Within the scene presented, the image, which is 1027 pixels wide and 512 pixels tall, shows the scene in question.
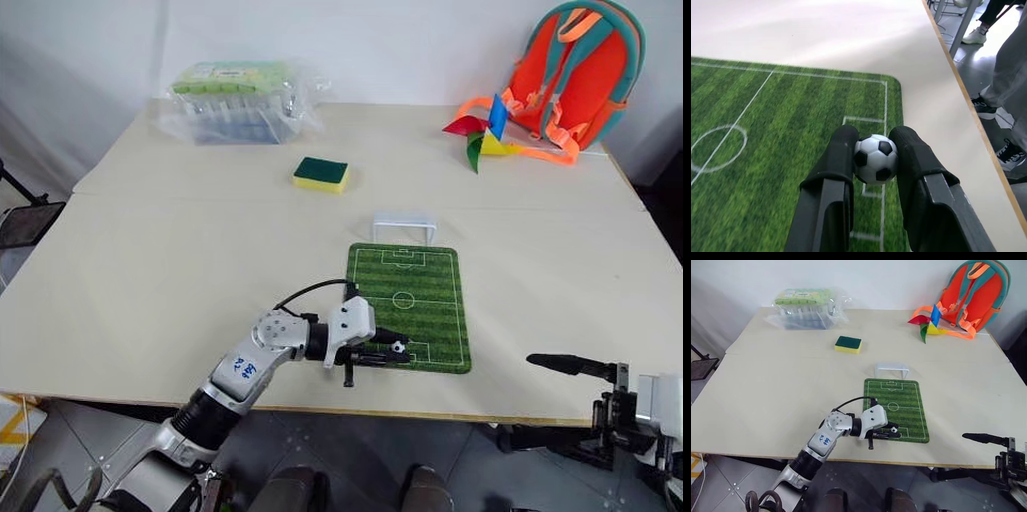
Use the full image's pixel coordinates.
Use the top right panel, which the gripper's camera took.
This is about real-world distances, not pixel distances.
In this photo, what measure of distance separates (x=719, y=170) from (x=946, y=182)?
0.13 metres

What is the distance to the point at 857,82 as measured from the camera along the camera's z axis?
19.0 cm

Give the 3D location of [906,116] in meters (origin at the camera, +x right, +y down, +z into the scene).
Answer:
(0.037, -0.008, 0.160)

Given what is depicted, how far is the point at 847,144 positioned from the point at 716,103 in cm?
15.1

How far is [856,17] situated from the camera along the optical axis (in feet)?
1.02

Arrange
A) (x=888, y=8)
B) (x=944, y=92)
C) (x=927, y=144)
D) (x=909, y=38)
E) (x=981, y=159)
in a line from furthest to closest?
(x=888, y=8) → (x=909, y=38) → (x=944, y=92) → (x=981, y=159) → (x=927, y=144)

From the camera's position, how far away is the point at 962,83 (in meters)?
0.19

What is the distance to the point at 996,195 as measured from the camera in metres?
0.12

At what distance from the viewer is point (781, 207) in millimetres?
111

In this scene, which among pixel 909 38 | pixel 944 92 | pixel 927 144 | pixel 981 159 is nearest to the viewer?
pixel 927 144

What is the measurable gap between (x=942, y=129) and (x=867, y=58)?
0.380ft

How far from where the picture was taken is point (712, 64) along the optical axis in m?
0.22

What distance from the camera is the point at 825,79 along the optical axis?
19.4 centimetres

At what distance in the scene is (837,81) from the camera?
0.629 ft

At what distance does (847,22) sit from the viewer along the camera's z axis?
29.8cm

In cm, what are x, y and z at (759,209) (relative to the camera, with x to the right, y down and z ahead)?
(-5.3, 4.5, 11.0)

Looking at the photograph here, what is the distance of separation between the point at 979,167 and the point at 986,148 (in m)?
0.02

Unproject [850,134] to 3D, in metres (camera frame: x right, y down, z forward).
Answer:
(-0.004, 0.003, 0.090)

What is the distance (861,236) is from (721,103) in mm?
156

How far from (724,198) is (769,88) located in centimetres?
10.4

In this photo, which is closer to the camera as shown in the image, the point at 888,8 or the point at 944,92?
the point at 944,92

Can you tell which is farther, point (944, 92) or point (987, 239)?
point (944, 92)
